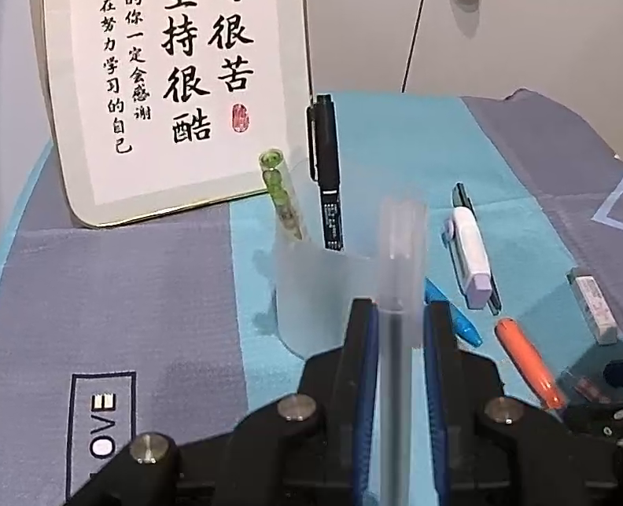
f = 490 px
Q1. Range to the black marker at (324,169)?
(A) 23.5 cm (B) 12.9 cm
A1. A

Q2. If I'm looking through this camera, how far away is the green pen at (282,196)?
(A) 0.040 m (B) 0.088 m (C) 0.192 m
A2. C

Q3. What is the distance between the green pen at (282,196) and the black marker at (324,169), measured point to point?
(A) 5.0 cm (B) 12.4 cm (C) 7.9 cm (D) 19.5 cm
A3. A

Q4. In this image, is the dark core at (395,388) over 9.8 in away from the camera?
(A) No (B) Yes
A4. A

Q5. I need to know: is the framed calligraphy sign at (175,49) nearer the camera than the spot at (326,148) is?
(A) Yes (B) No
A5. B

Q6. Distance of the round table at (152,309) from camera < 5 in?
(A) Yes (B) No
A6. B

